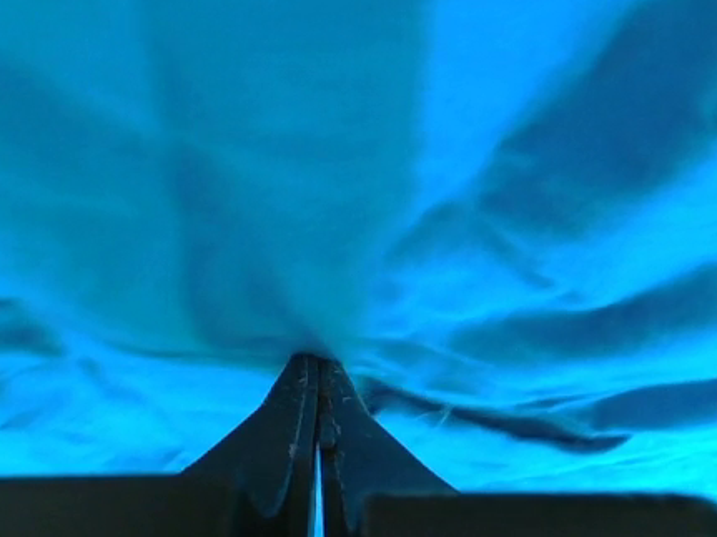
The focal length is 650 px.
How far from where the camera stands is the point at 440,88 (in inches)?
4.21

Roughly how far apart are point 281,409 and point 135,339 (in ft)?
0.16

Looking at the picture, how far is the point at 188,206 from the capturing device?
4.71 inches

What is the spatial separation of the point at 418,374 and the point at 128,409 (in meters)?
0.07

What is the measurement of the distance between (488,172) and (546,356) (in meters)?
0.05

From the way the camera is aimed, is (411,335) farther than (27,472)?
No

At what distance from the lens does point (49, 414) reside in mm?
156

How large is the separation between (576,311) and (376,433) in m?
0.06

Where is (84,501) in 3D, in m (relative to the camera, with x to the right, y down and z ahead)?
(-0.014, 0.012, 0.033)

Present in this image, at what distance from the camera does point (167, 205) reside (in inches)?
4.68

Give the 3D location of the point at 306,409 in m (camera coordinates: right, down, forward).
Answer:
(-0.009, 0.023, 0.107)

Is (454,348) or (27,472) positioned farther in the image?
(27,472)

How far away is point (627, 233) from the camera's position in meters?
0.12

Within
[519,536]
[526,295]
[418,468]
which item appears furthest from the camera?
[526,295]

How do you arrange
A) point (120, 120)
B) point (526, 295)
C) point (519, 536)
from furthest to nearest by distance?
1. point (526, 295)
2. point (120, 120)
3. point (519, 536)

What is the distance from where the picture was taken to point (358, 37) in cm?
10.0

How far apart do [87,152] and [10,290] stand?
0.126ft

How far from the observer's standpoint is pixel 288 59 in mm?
102

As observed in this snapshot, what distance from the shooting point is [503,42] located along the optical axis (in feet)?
0.34

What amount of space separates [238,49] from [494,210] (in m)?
0.05

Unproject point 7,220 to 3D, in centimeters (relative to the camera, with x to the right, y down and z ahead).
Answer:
(-6.5, -0.9, 11.6)

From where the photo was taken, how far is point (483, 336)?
0.14m

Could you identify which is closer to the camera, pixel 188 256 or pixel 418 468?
pixel 418 468
